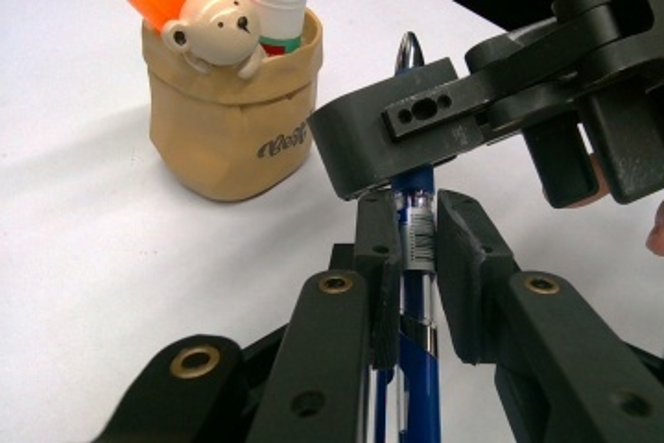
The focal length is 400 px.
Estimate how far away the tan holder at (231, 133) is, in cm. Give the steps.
Actual size ≈ 7.5 cm
Edge pixels: (152, 115), (313, 101)
Size in the image = √((313 - 152)² + (115 - 101)²) = 162 px
Depth = focal length · actual size / size in the image = 400 · 7.5 / 162 = 18.5 cm
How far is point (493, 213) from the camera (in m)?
0.25
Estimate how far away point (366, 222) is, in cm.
8.7
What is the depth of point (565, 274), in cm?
23.0
